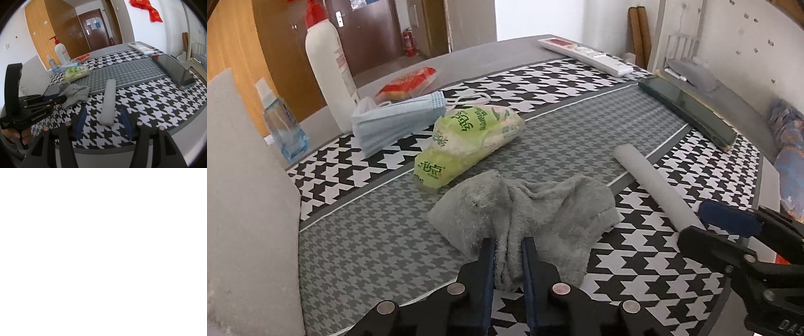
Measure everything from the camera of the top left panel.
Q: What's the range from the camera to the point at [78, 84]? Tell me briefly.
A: Roughly 23.3 cm from the viewpoint.
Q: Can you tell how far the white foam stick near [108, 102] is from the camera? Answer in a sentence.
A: It's about 14.2 cm away.
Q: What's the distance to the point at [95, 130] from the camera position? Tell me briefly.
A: Close to 11.7 cm.
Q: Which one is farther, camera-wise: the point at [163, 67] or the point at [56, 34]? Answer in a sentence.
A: The farther one is the point at [56, 34].
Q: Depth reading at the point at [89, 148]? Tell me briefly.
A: Around 9.4 cm.
